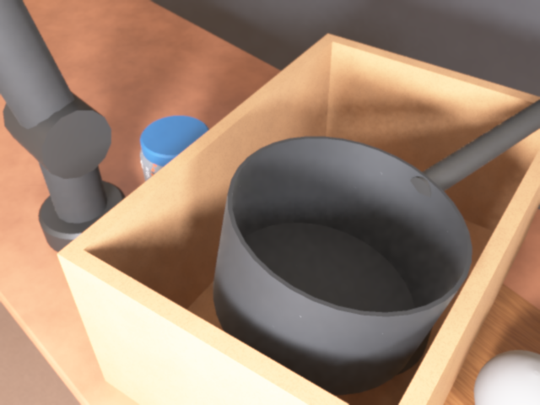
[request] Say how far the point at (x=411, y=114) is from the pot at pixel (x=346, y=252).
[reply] 20.2 cm
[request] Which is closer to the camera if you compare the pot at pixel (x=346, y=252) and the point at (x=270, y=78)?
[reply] The pot at pixel (x=346, y=252)
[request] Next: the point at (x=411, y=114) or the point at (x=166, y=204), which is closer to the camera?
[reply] The point at (x=166, y=204)
